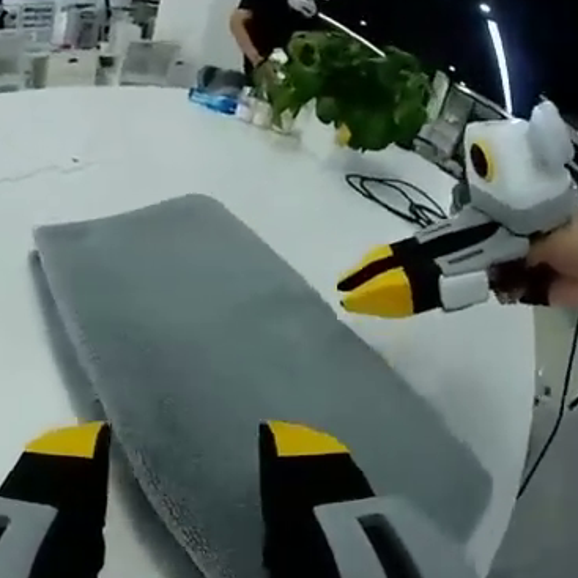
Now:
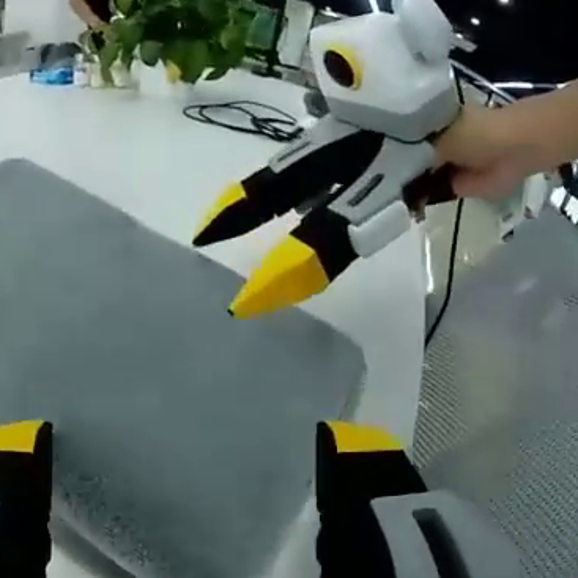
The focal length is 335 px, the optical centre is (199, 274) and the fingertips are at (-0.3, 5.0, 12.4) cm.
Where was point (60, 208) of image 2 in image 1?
[246, 266]
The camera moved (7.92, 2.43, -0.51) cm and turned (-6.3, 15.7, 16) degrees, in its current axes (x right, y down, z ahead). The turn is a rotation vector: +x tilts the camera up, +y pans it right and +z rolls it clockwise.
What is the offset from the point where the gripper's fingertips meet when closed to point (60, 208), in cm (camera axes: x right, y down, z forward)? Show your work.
Match in image 1: (246, 266)
Lens distortion: too large to triangulate
Depth by eye ≈ 27.6 cm
Right of the camera ≈ -12.4 cm
Down from the camera ≈ -5.8 cm
From the fingertips = (right, down, depth) − fingertips = (-12.4, -5.8, 27.6) − (-0.3, 5.0, 12.4) = (-12.1, -10.8, 15.2) cm
Between the fingers? no
